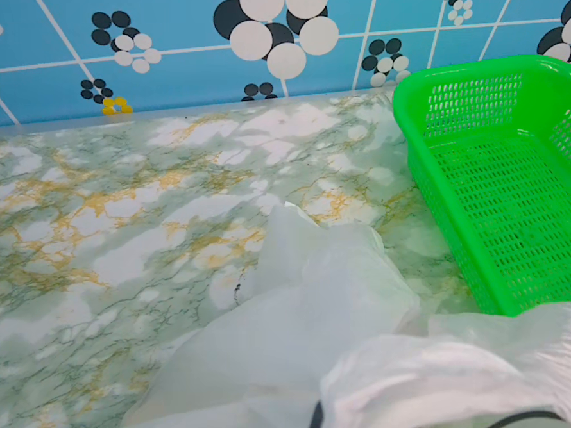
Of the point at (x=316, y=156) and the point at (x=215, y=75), the point at (x=316, y=156) is lower.
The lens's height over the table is 15.9 inches.
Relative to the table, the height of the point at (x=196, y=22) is 4.0 inches.
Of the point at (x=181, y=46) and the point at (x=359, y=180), the point at (x=359, y=180) is lower.
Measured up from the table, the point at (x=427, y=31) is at 2.5 inches.
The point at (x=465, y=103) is 2.1 inches above the table.
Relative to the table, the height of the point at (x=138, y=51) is 2.7 inches.
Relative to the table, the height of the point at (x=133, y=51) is 2.7 inches.
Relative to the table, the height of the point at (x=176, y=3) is 4.9 inches.
